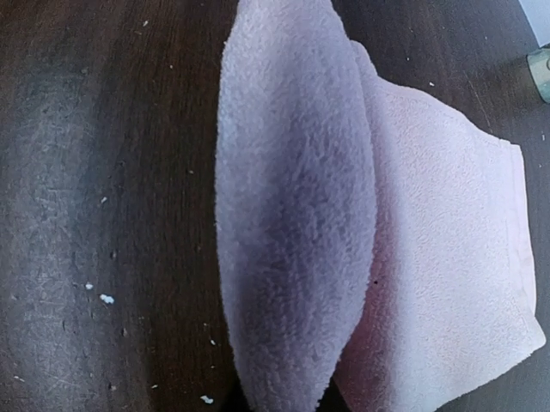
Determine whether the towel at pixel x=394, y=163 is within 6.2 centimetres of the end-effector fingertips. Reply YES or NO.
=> NO
